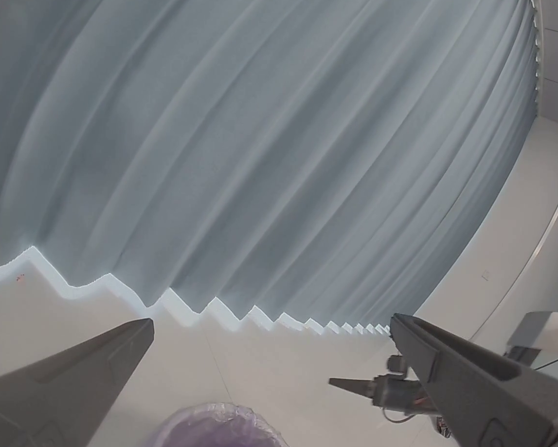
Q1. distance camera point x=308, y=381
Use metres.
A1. around 0.883 m

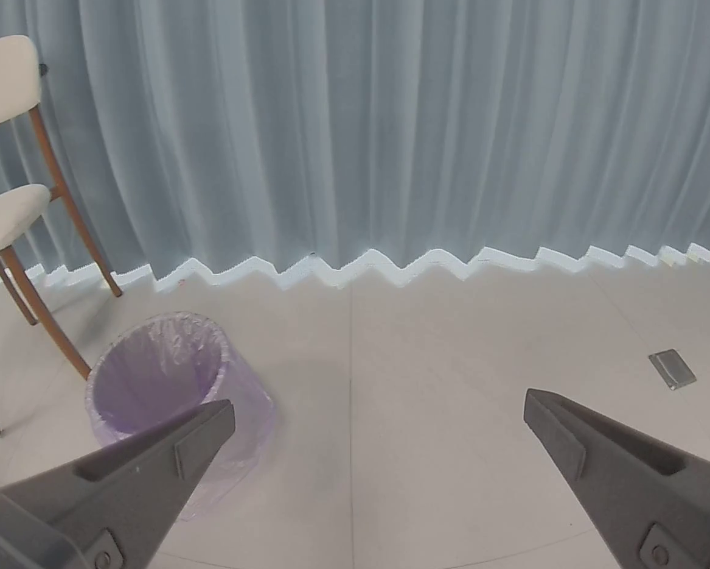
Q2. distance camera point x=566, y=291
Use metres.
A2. around 0.790 m

